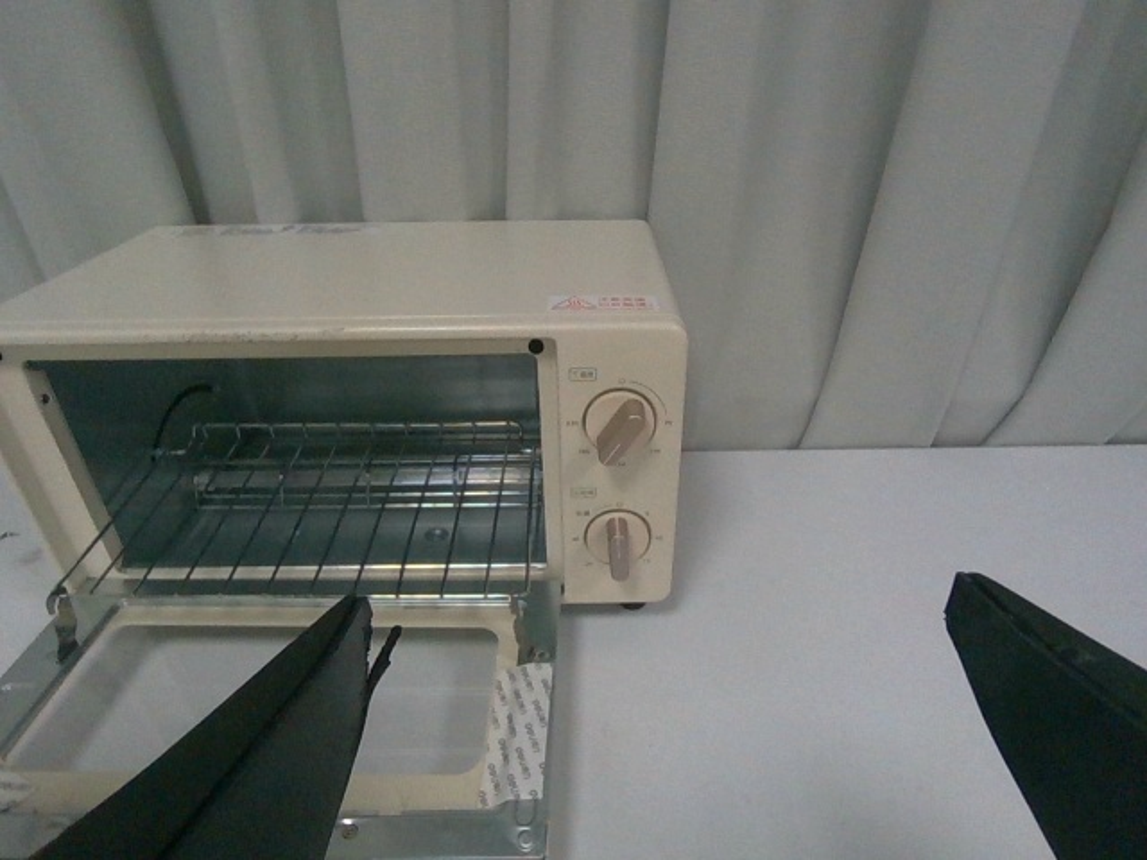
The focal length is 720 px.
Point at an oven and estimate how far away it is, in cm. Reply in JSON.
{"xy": [264, 425], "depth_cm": 54.7}
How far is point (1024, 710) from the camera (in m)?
0.085
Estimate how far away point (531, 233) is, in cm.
47.8
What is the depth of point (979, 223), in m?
0.481
